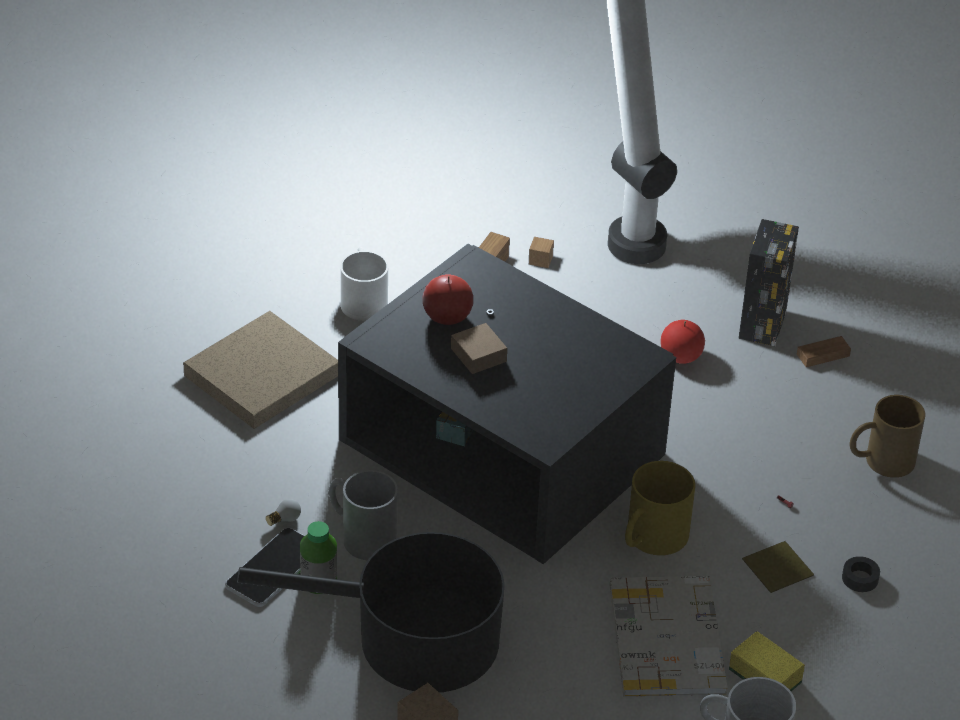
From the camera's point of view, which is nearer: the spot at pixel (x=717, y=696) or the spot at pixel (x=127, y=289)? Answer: the spot at pixel (x=717, y=696)
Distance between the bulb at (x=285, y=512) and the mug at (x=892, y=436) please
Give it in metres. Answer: 0.91 m
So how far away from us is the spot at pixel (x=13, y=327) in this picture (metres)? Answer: 4.09 m
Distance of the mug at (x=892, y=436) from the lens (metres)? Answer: 3.85 m
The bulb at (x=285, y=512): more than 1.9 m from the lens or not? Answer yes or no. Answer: yes
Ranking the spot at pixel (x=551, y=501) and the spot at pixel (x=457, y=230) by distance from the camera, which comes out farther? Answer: the spot at pixel (x=457, y=230)
